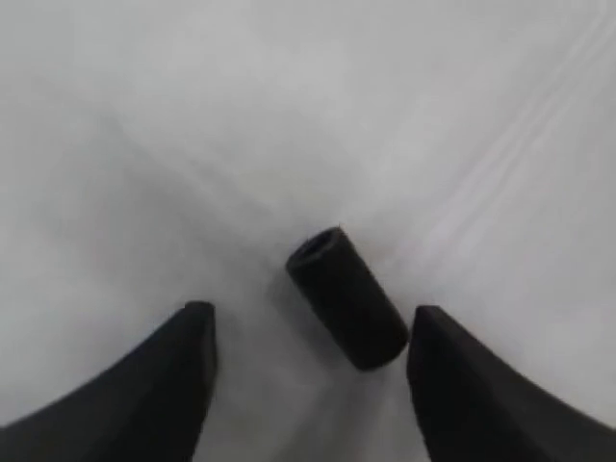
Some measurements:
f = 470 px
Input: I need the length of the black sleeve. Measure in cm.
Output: 3.5 centimetres
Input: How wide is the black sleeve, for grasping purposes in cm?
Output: 1.6 centimetres
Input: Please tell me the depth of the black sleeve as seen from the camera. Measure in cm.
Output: 10.9 centimetres
